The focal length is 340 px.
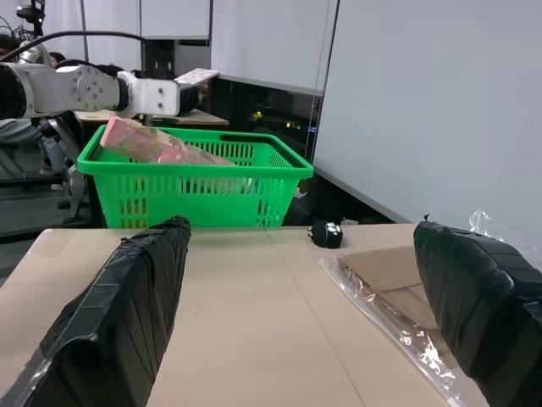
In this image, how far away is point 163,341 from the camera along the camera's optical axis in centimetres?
7.8

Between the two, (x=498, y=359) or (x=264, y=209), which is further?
(x=264, y=209)

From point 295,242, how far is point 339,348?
0.837ft

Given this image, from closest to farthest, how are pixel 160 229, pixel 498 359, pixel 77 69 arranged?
1. pixel 498 359
2. pixel 160 229
3. pixel 77 69

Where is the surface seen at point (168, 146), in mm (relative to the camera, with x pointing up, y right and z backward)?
(107, -181, -601)

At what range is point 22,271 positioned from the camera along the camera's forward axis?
0.446 m

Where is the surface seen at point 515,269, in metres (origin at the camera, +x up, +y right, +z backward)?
(-0.013, 0.048, -0.066)

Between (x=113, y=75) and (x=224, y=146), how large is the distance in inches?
16.47

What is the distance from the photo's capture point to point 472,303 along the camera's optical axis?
0.234 ft

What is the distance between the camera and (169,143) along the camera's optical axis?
0.611 meters

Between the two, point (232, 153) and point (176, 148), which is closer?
point (176, 148)

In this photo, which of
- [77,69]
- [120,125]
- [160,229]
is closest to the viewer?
[160,229]

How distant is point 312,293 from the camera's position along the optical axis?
1.551ft

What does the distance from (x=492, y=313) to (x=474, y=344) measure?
1.0cm

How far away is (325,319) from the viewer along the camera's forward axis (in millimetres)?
426

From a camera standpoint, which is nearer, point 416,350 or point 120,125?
point 416,350

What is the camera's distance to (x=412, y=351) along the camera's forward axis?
37.9cm

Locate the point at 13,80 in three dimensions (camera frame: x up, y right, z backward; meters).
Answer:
(0.125, -0.254, -0.326)

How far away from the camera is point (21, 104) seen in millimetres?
335

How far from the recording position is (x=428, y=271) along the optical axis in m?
0.093

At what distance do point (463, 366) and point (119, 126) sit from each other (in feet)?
1.850

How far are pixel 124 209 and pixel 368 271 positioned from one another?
41.0 cm

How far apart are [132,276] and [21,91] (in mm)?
370
